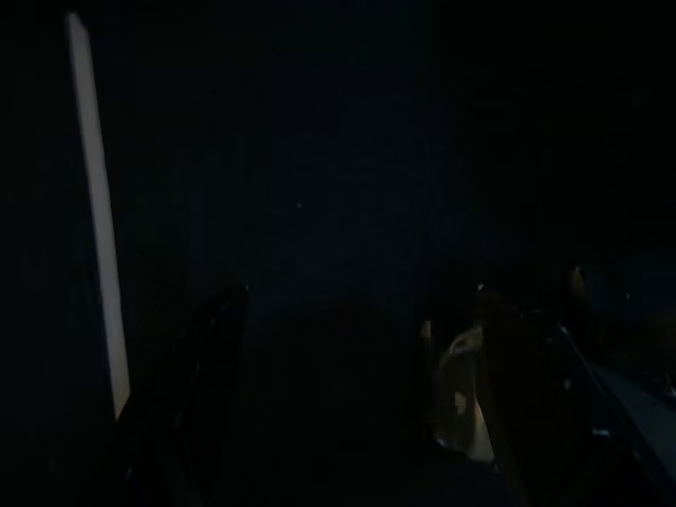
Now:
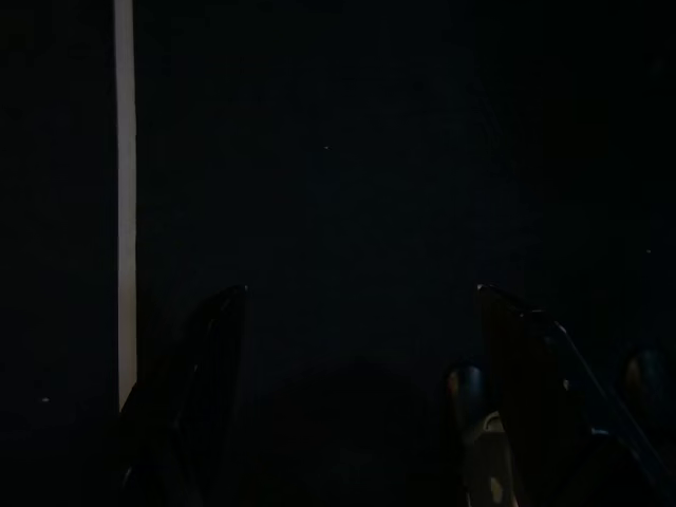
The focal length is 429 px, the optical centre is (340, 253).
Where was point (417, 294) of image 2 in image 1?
[398, 352]
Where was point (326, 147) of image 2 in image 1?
[295, 211]
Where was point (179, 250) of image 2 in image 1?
[160, 325]
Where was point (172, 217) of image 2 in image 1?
[151, 292]
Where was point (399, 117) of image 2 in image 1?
[365, 175]
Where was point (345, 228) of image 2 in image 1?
[321, 292]
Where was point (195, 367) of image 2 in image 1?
on the gripper
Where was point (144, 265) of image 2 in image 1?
[129, 342]
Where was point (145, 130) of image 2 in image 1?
[116, 206]
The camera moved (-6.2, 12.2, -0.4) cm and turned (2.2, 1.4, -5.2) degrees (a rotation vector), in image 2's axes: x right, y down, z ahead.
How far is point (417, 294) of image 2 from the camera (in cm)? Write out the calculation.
Match in image 1: (398, 352)
Lens distortion: small
Without the rotation = (398, 352) rotated by (-2.2, -1.4, 5.2) degrees = (378, 374)
Shift in y = 374 − 294 = 80 px
Pixels from centre = 374 − 253 = 121 px
Depth = (focal length × move down − pixels from centre × move ahead) ÷ shift = (429 × 12.2 − 121 × (-0.4)) ÷ 80 = (5233.8 − (-48.4)) ÷ 80 = 5282.2 ÷ 80 = 66.0 cm
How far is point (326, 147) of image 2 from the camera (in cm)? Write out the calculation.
Match in image 1: (295, 211)
Lens distortion: small
Without the rotation = (295, 211) rotated by (-2.2, -1.4, 5.2) degrees = (288, 223)
Shift in y = 223 − 147 = 76 px
Pixels from centre = 223 − 253 = -30 px
Depth = (focal length × move down − pixels from centre × move ahead) ÷ shift = (429 × 12.2 − (-30) × (-0.4)) ÷ 76 = (5233.8 − 12) ÷ 76 = 5221.8 ÷ 76 = 68.7 cm
